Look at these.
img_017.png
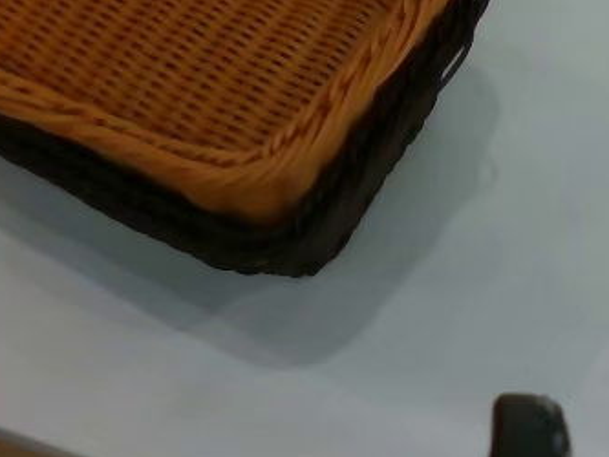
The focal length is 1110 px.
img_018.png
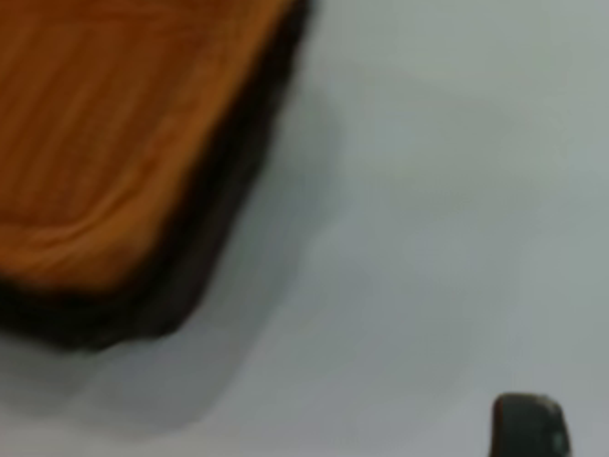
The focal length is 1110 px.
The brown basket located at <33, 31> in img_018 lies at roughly 57 centimetres from the camera.
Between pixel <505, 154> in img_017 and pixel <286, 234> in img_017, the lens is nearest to pixel <286, 234> in img_017.
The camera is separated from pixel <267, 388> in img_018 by 51 centimetres.
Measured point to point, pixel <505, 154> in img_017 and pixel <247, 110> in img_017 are 13 centimetres apart.
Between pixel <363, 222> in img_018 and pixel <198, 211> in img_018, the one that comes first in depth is pixel <198, 211> in img_018.
